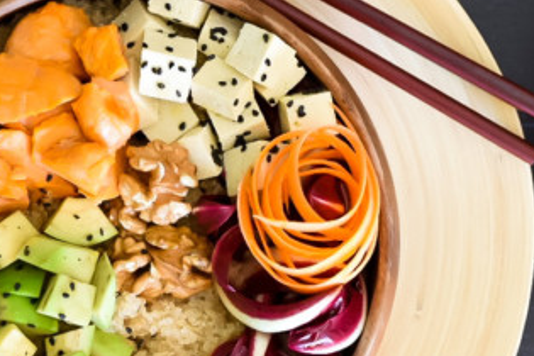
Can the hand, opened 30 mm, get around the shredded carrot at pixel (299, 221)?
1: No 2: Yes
1

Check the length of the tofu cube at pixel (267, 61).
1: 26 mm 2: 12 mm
1

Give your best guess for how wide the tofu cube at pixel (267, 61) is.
18 mm

